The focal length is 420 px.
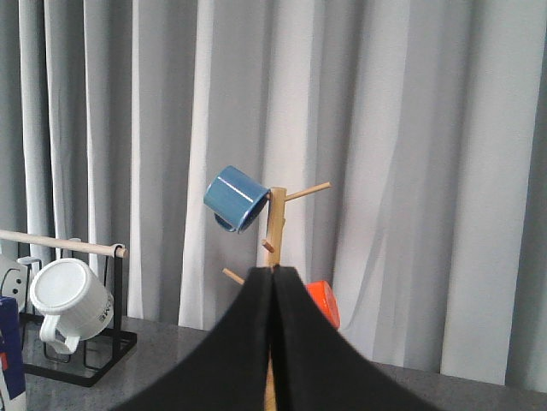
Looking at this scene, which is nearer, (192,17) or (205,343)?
(205,343)

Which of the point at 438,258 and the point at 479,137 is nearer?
the point at 479,137

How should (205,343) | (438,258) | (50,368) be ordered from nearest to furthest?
1. (205,343)
2. (50,368)
3. (438,258)

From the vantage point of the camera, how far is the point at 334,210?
694 millimetres

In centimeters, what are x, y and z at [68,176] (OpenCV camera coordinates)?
(-37.8, -3.5, 79.4)

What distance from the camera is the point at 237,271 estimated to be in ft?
2.420

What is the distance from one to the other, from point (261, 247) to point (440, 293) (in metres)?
0.294

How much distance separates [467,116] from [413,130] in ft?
0.262

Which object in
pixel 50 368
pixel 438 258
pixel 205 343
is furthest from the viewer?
pixel 438 258

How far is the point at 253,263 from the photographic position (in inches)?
28.92

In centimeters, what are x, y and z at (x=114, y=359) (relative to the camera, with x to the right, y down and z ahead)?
(-23.2, 24.4, 63.4)

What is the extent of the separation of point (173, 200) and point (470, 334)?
53.5 cm

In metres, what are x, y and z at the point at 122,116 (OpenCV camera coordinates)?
(-0.268, -0.142, 0.767)

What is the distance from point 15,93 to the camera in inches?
30.75

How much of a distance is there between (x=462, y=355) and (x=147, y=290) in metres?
0.543

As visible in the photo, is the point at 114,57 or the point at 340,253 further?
the point at 114,57

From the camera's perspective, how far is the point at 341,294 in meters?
0.688

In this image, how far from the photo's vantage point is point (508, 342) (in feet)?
2.096

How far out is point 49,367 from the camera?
23.61 inches

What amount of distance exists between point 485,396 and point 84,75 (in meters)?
0.843

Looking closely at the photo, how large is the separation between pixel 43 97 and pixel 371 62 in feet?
1.894

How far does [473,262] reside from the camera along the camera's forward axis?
63.0 cm

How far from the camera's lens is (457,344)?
0.661 m
